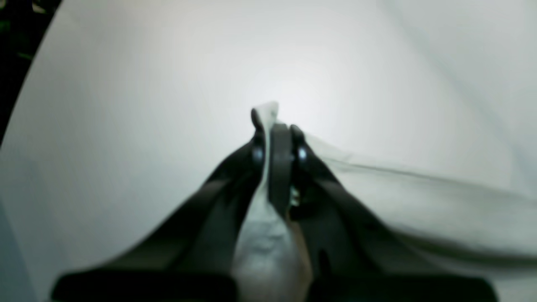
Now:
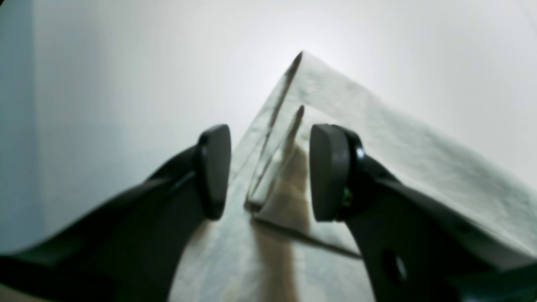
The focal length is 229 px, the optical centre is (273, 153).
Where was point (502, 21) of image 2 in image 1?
[412, 142]
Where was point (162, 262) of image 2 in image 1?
on the gripper
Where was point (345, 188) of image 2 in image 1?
on the gripper
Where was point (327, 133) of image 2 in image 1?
on the gripper
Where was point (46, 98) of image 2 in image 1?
out of view
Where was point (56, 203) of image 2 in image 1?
out of view
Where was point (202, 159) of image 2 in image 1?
on the gripper
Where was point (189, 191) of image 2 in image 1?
on the gripper
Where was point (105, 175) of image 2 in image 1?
out of view
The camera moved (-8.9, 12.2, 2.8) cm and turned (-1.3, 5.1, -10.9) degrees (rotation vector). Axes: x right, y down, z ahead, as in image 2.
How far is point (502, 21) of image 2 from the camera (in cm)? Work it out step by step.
Same point in image 1: (412, 142)
Lens distortion: too large to triangulate
Estimated depth ≈ 19.2 cm
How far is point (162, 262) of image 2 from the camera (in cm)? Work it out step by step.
Same point in image 1: it moves with the camera, so can't triangulate
Estimated depth ≈ 6.8 cm
